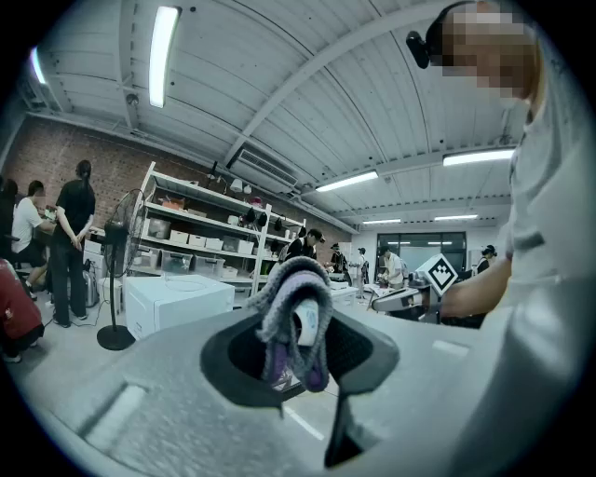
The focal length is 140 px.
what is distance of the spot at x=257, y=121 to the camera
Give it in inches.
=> Maybe 60.3 inches.
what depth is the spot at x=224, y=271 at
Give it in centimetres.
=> It's about 203.2 centimetres away.
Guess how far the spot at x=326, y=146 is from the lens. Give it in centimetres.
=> The camera is 208.7 centimetres from the spot at x=326, y=146.
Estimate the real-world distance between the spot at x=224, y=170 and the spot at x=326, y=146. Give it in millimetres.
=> roughly 1997 millimetres
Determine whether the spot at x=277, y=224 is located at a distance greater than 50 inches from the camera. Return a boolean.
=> True
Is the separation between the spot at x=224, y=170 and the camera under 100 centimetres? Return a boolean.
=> False
